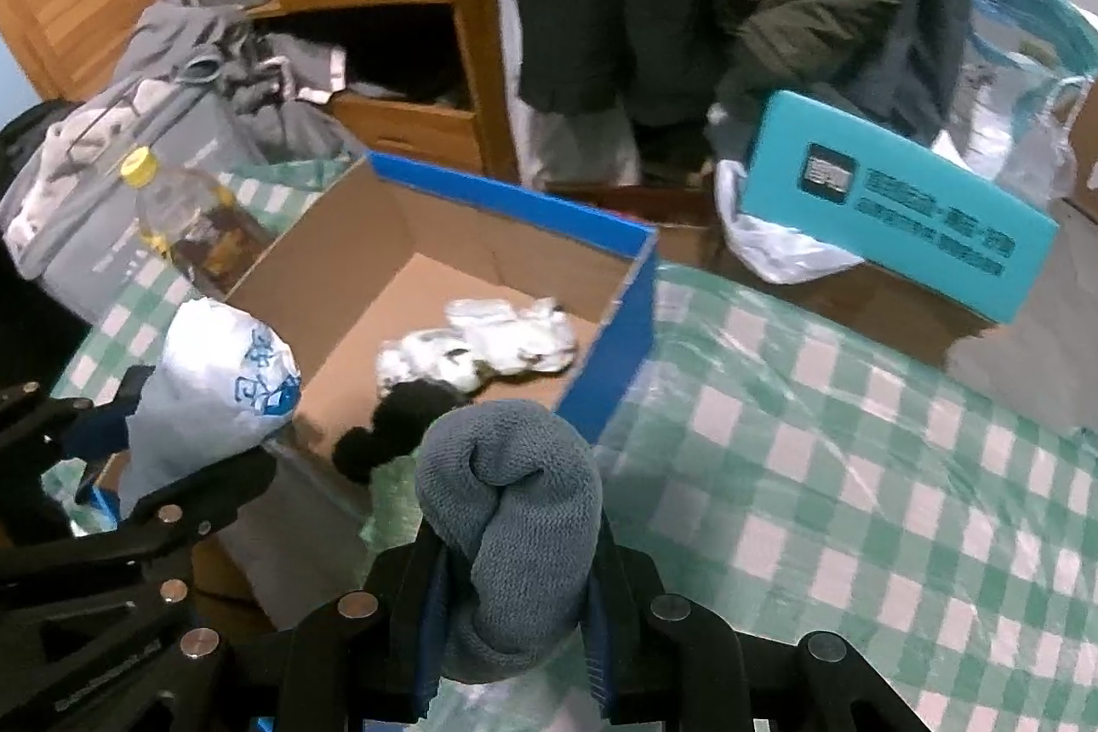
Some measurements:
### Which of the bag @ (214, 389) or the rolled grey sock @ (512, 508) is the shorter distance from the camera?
the rolled grey sock

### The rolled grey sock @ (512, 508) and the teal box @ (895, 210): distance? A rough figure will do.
Approximately 50cm.

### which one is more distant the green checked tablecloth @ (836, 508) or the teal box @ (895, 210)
The more distant is the teal box.

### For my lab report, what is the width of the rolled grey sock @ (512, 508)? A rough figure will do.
3cm or so.

